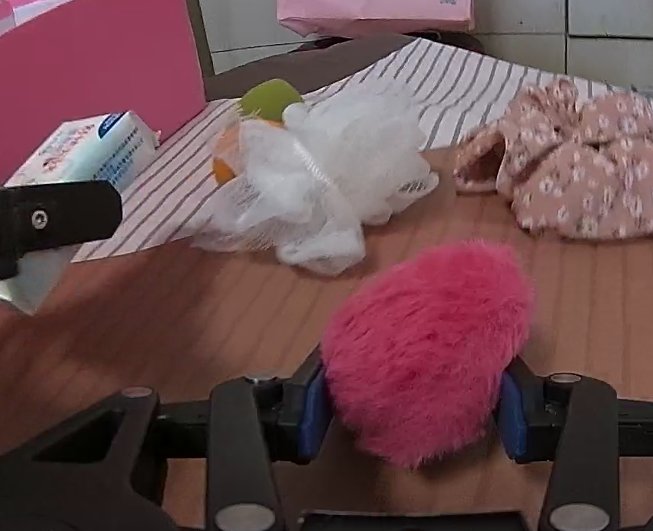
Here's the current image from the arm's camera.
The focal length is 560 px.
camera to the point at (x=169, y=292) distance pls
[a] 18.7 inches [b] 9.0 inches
b

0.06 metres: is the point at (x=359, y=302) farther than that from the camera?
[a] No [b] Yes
b

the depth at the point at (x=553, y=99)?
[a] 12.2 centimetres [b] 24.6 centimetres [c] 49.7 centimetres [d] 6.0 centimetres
b

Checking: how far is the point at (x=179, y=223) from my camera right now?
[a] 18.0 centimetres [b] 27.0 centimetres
b

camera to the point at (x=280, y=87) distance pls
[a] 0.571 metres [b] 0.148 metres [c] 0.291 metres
c

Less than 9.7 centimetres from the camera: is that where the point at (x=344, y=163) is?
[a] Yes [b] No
b

